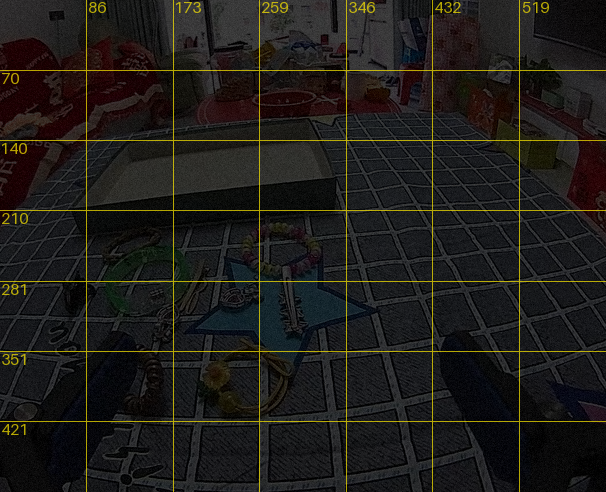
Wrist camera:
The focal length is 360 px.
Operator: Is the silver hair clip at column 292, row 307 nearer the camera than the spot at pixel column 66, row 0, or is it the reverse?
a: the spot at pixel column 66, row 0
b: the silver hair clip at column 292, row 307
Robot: b
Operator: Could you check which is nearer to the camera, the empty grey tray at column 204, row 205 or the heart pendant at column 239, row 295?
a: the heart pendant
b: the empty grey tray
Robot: a
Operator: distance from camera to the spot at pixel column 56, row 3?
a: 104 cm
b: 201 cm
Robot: b
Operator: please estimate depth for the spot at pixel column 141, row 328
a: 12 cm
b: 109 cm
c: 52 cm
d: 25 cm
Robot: d
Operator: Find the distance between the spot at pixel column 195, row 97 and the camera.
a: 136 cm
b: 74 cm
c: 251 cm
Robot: c
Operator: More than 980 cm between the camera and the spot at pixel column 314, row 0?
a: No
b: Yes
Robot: a
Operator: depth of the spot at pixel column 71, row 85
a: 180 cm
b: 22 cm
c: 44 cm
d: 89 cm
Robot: a
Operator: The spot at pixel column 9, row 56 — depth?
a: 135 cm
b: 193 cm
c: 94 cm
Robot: a
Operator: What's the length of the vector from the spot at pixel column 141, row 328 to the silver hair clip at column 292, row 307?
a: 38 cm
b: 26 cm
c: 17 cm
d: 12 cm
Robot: d
